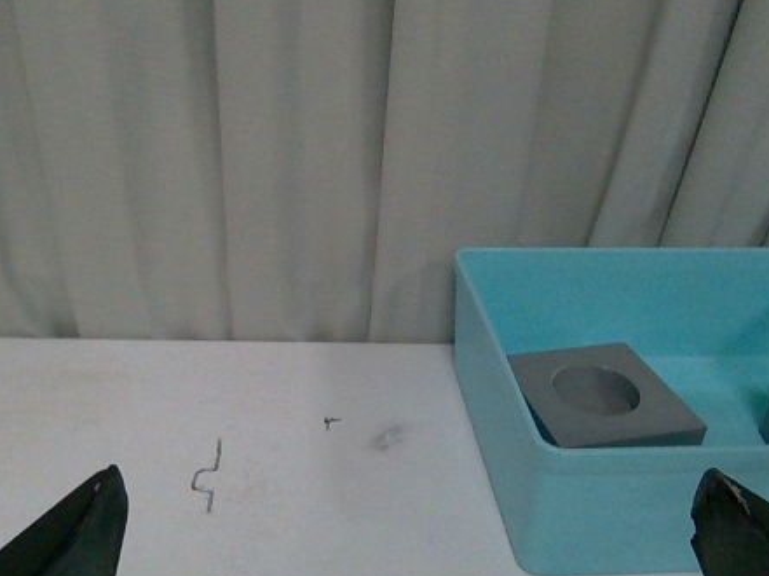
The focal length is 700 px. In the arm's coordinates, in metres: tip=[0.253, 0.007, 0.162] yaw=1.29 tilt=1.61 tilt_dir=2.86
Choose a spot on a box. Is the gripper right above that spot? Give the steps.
Box: pixel (595, 512)
Spot straight below the gripper: below the picture
Gap right in the picture ≈ 0.138 m
Gap up in the picture ≈ 0.198 m
Picture right, in the arm's axes = (cos(yaw), sin(yaw)) = (cos(1.29), sin(1.29)) = (0.277, 0.961)
Picture up, in the arm's axes = (-sin(yaw), cos(yaw)) = (-0.961, 0.277)
Move = gap right · picture right + gap up · picture up = 0.138 · (0.277, 0.961) + 0.198 · (-0.961, 0.277) = (-0.152, 0.187) m
New position = tip + move = (0.253, 0.007) + (-0.152, 0.187) = (0.101, 0.194) m
Distance to move = √((-0.152)² + 0.187²) = 0.241 m
Lined up (within 0.02 m)? 0.241 ≥ 0.02, so no
